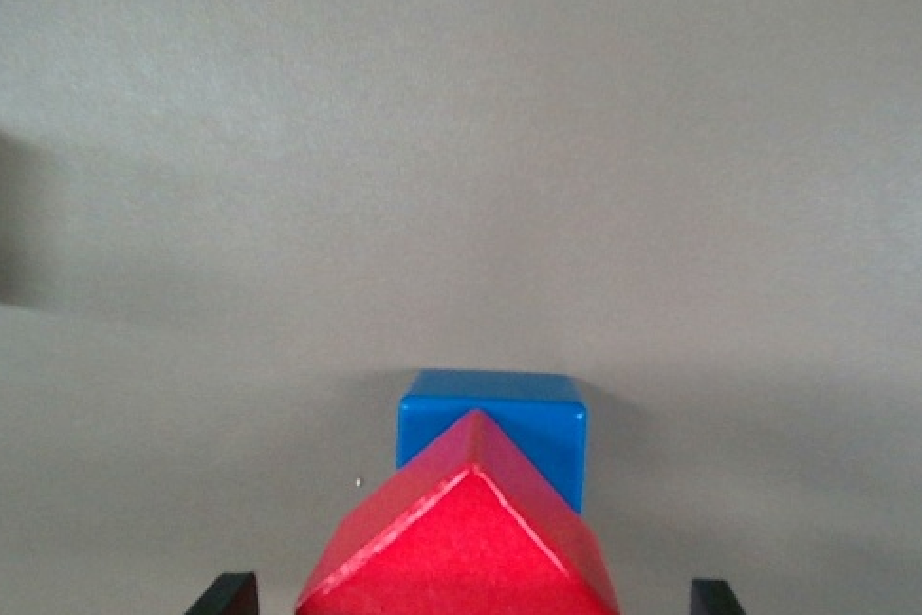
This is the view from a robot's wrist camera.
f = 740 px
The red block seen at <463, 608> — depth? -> The camera is separated from the red block seen at <463, 608> by 15.1 centimetres.
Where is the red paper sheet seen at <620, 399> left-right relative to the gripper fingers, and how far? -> There isn't a red paper sheet in this view.
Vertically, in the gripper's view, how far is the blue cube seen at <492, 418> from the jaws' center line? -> The up/down offset of the blue cube seen at <492, 418> from the tool axis, in the gripper's frame, is 3.3 centimetres up.
